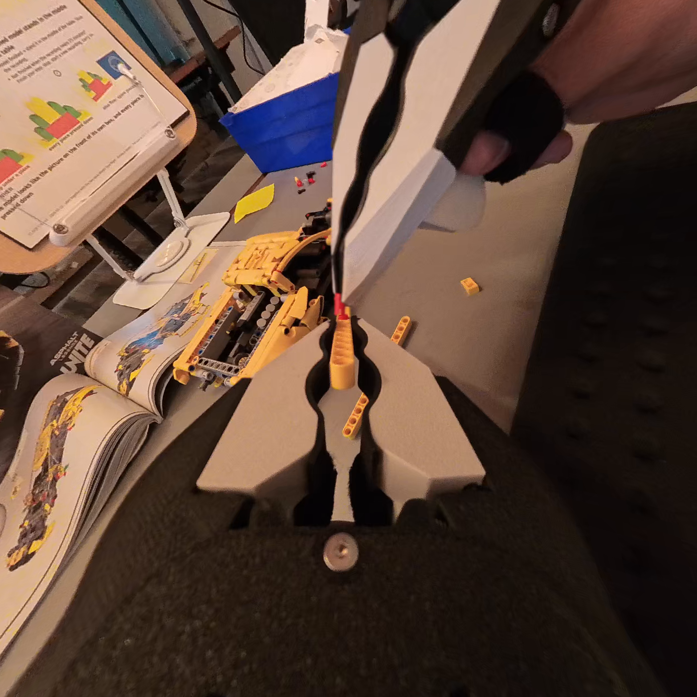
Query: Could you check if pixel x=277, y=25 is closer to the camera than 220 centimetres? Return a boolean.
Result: True
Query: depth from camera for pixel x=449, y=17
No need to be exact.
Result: Roughly 9 centimetres
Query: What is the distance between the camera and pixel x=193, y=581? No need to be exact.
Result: Roughly 5 centimetres
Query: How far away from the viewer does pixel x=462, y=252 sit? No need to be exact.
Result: Roughly 26 centimetres
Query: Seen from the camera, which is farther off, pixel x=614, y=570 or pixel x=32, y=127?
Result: Pixel x=32, y=127
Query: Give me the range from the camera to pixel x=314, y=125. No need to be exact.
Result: Roughly 43 centimetres
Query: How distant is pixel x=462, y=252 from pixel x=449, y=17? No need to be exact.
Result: Roughly 18 centimetres
